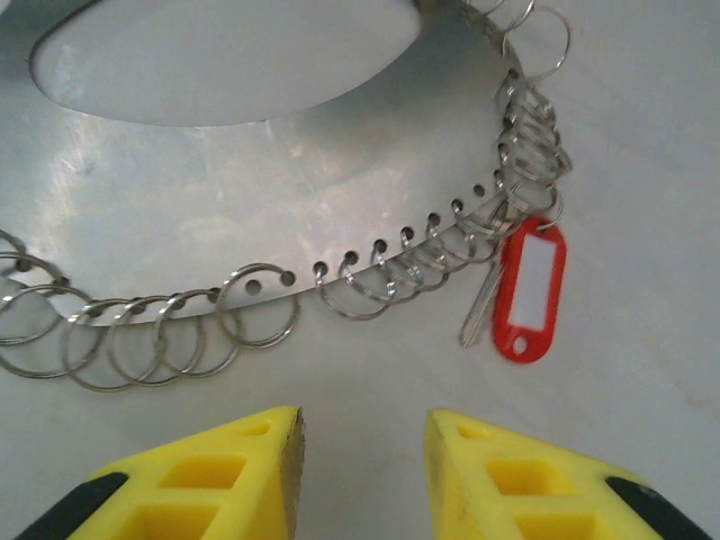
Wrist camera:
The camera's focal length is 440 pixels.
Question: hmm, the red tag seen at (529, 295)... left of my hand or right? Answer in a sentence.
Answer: From the hand's current position, the red tag seen at (529, 295) is to the right.

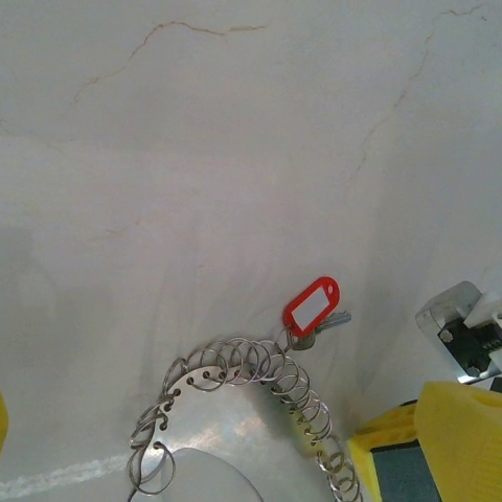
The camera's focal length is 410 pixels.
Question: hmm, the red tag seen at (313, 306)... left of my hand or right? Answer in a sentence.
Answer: From the hand's current position, the red tag seen at (313, 306) is to the right.

